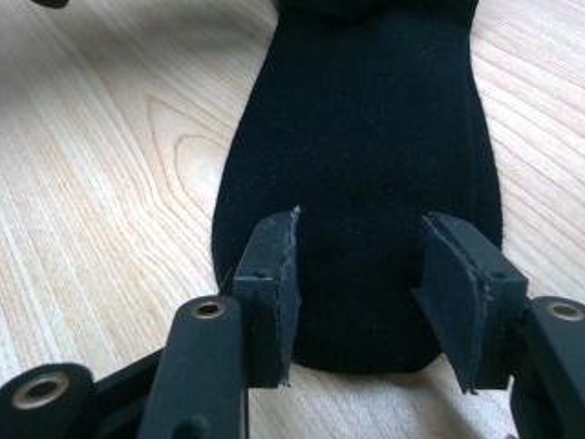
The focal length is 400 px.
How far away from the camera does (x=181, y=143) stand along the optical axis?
0.516 feet

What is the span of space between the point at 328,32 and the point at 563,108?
10.1 cm

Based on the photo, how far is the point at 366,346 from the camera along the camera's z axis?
8.7 cm

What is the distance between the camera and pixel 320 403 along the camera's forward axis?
101 mm

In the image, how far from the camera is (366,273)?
0.096m

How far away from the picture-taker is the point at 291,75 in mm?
166

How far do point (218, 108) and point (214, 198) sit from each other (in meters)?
0.049

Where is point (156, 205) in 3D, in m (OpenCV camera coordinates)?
(-0.047, -0.005, 0.142)

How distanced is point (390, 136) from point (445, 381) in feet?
0.253

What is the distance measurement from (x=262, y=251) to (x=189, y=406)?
36mm

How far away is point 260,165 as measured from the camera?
0.436 feet

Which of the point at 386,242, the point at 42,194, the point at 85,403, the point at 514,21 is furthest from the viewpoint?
the point at 514,21

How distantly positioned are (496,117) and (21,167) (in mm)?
182

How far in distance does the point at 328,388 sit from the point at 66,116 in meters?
0.152

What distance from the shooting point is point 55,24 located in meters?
0.214

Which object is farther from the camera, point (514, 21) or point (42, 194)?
point (514, 21)

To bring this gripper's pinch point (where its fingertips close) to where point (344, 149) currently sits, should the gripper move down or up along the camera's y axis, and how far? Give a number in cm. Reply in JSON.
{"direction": "up", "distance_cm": 3.0}

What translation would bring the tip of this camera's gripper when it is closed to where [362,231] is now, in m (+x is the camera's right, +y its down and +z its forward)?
(0.000, -0.003, -0.008)

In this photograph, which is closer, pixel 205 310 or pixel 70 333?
pixel 205 310

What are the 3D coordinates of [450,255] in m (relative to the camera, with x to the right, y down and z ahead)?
(0.032, 0.007, 0.079)

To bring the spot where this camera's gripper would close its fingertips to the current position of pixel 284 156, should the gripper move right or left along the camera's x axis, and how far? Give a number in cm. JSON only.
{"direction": "left", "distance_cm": 2.1}

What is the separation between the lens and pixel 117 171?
15.3 centimetres

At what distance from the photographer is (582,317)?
0.196 feet

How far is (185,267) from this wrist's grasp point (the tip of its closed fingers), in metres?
0.055

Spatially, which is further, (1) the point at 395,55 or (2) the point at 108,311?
(1) the point at 395,55

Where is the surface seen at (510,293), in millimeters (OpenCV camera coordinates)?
(38, 13, 65)

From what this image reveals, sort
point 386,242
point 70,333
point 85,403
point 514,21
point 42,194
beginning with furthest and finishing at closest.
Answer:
point 514,21, point 42,194, point 70,333, point 386,242, point 85,403
